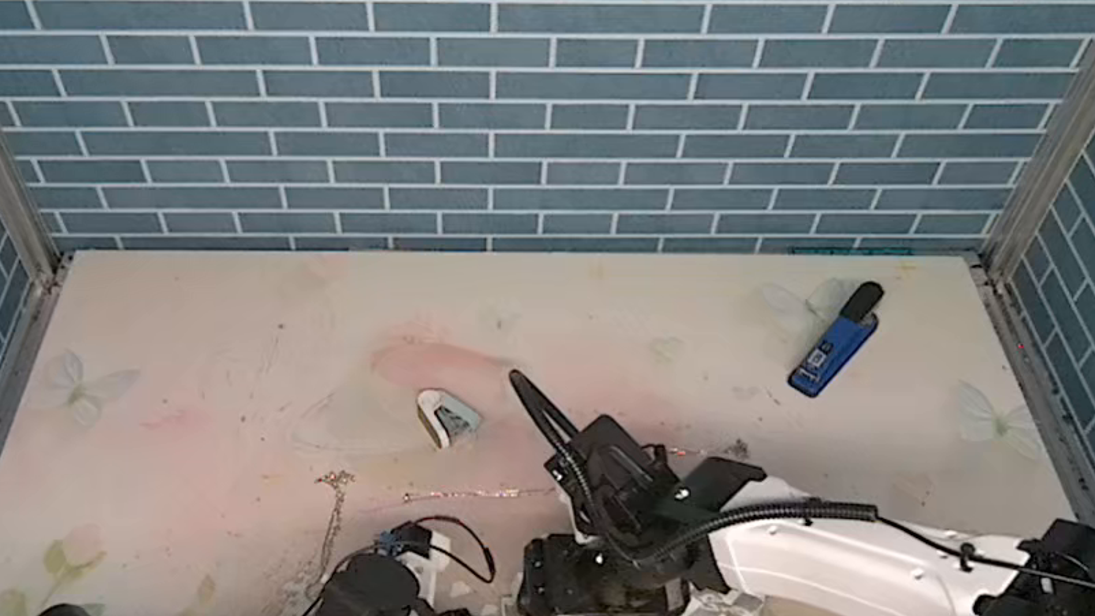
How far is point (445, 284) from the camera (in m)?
1.226
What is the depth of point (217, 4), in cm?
100.9
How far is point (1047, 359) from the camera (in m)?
1.195
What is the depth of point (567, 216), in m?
1.235
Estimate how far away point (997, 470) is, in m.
1.063
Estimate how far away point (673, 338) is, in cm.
116.3
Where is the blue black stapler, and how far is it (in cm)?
(855, 318), 112.1 cm
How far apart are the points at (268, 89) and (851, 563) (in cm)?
79.5
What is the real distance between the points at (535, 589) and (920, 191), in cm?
73.7
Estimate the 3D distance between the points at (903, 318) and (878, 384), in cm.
11.5
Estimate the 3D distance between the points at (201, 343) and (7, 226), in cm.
28.4
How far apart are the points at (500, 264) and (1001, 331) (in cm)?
60.6
